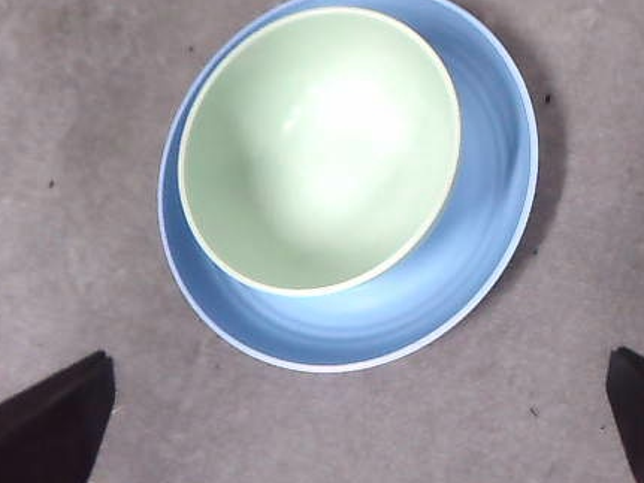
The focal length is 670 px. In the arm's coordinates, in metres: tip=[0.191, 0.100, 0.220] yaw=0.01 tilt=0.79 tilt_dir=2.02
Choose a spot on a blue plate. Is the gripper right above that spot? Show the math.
Blue plate: at (366, 325)
Going straight down, the gripper lands at: (534, 413)
Offset right in the picture ≈ -0.075 m
Offset up in the picture ≈ 0.041 m
Picture right, in the arm's axes = (cos(yaw), sin(yaw)) = (cos(0.01), sin(0.01)) = (1.000, 0.010)
Picture up, in the arm's axes = (-sin(yaw), cos(yaw)) = (-0.010, 1.000)
Move = offset right × picture right + offset up × picture up = -0.075 × (1.000, 0.010) + 0.041 × (-0.010, 1.000) = (-0.075, 0.040) m
New position = tip + move = (0.191, 0.100) + (-0.075, 0.040) = (0.116, 0.140) m
Length of the move = √((-0.075)² + 0.040²) = 0.085 m
Lined up (within 0.02 m)? 0.085 ≥ 0.02, so no
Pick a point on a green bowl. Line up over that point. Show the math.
Green bowl: at (320, 145)
Going straight down, the gripper lands at: (534, 413)
Offset right in the picture ≈ -0.101 m
Offset up in the picture ≈ 0.137 m
Picture right, in the arm's axes = (cos(yaw), sin(yaw)) = (cos(0.01), sin(0.01)) = (1.000, 0.010)
Picture up, in the arm's axes = (-sin(yaw), cos(yaw)) = (-0.010, 1.000)
Move = offset right × picture right + offset up × picture up = -0.101 × (1.000, 0.010) + 0.137 × (-0.010, 1.000) = (-0.102, 0.136) m
New position = tip + move = (0.191, 0.100) + (-0.102, 0.136) = (0.089, 0.236) m
Length of the move = √((-0.102)² + 0.136²) = 0.170 m
Lined up before moving (within 0.02 m)? 0.170 ≥ 0.02, so no
